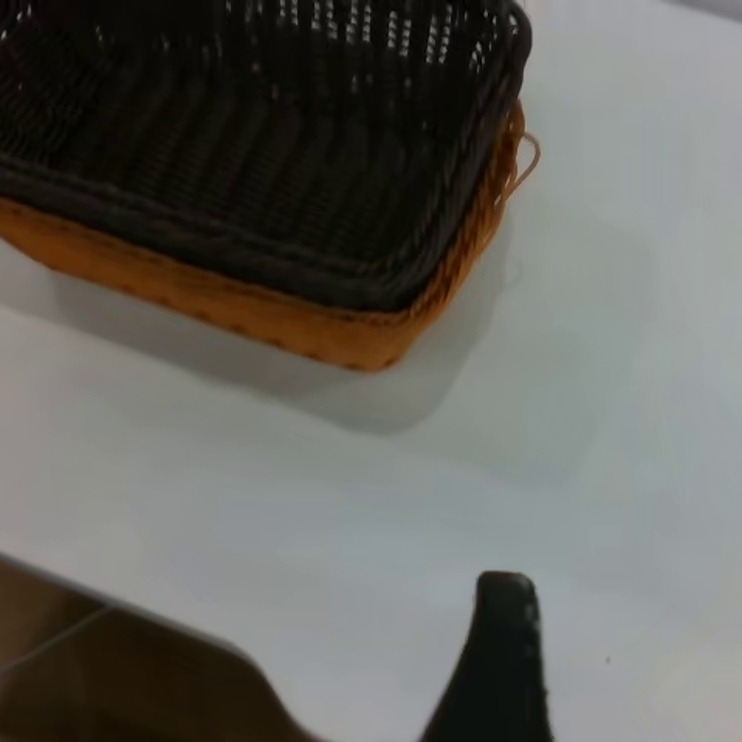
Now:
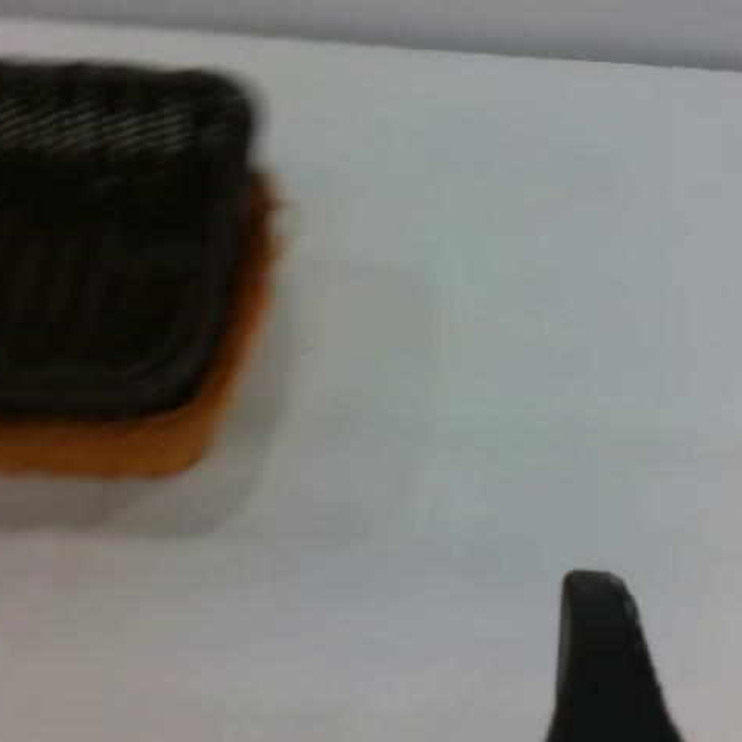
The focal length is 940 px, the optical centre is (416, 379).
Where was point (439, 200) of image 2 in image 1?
[683, 166]
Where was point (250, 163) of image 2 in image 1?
[516, 89]
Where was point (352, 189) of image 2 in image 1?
[596, 136]
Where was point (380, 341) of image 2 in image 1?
[591, 294]
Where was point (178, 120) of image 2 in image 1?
[453, 32]
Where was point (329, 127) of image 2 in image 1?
[587, 69]
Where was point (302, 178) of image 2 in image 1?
[549, 116]
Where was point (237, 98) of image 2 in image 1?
[518, 21]
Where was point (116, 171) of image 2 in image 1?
[379, 72]
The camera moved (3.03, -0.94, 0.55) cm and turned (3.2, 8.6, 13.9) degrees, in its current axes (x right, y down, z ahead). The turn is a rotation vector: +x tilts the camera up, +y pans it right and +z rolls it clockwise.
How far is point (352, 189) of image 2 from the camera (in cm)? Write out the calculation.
In image 1: (596, 136)
Lens distortion: small
Without the rotation = (596, 136) rotated by (-3.2, -8.6, -13.9) degrees = (397, 175)
Shift in x = 397 - 352 = 45 px
Pixels from centre = 397 - 416 = -19 px
Depth = (focal length * move right - pixels from centre * move ahead) / shift = (940 * 3.03 - (-19) * 0.55) / 45 = (2848.2 - (-10.45)) / 45 = 2858.65 / 45 = 63.5 cm
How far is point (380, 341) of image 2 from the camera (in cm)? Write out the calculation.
In image 1: (591, 294)
Lens distortion: small
Without the rotation = (591, 294) rotated by (-3.2, -8.6, -13.9) degrees = (430, 325)
Shift in x = 430 - 380 = 50 px
Pixels from centre = 430 - 416 = 14 px
Depth = (focal length * move right - pixels from centre * move ahead) / shift = (940 * 3.03 - 14 * 0.55) / 50 = (2848.2 - 7.7) / 50 = 2840.5 / 50 = 56.8 cm
